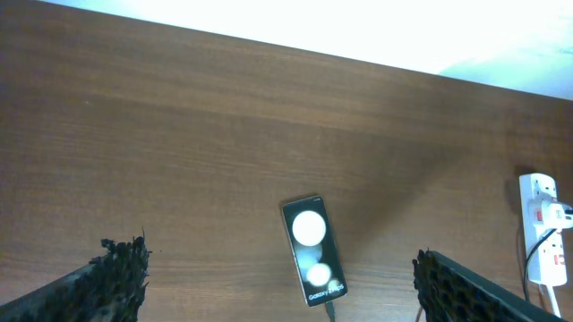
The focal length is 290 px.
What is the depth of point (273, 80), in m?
0.523
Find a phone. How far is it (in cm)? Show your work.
Location: (311, 236)
Endpoints: (301, 199), (327, 300)
Span in pixels = sqrt((327 - 301)^2 + (300 - 199)^2) = 104 px
True span ≈ 16.5 cm
Depth = focal length * true span / span in pixels = 290 * 16.5 / 104 = 46.0 cm
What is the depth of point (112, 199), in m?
0.431
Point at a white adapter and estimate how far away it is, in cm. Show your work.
Location: (546, 217)
Endpoints: (544, 174), (553, 286)
Span in pixels = sqrt((553 - 544)^2 + (286 - 174)^2) = 112 px
True span ≈ 20.7 cm
Depth = focal length * true span / span in pixels = 290 * 20.7 / 112 = 53.6 cm
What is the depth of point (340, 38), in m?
0.513
